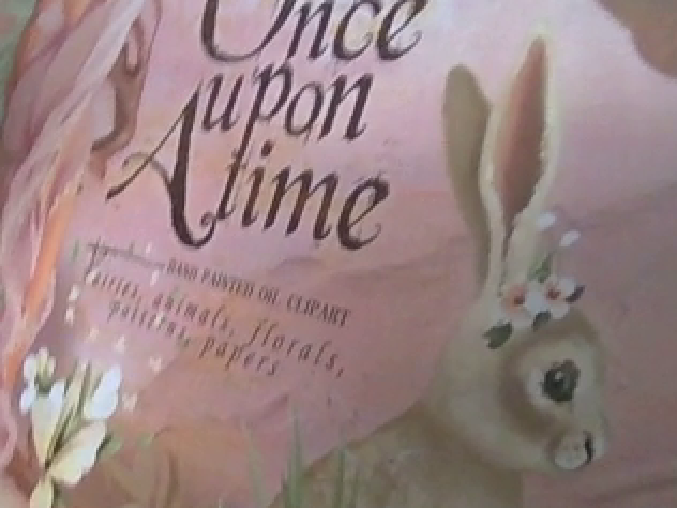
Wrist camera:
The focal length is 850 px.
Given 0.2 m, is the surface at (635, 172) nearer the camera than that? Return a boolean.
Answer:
true
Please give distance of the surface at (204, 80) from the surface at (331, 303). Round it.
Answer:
approx. 0.06 m
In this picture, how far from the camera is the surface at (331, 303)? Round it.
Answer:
approx. 0.12 m
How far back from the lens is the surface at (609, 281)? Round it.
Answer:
approx. 0.09 m
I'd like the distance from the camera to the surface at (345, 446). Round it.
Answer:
approx. 0.11 m
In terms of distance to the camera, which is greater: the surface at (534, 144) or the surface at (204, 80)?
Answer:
the surface at (204, 80)
